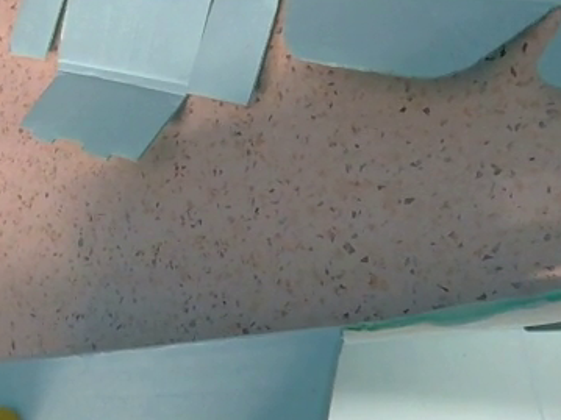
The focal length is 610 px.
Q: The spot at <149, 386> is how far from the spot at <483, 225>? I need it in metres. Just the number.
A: 0.131
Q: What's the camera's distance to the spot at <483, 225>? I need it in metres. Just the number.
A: 0.204
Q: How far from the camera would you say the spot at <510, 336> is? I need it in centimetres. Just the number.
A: 19.6
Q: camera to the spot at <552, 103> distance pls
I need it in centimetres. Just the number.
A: 19.6
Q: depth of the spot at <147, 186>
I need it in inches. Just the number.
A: 11.4
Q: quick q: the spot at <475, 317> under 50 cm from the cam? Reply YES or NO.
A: YES
